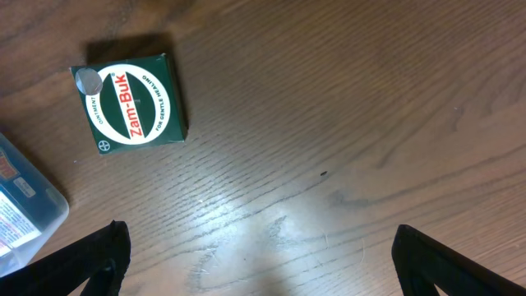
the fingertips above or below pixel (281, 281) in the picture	above
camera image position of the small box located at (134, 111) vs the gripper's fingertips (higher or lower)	higher
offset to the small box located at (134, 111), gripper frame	left by 0.087 metres, up by 0.018 metres and forward by 0.102 metres
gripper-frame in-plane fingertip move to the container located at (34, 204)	left by 0.173 metres and down by 0.052 metres
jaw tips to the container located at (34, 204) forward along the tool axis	0.092 metres
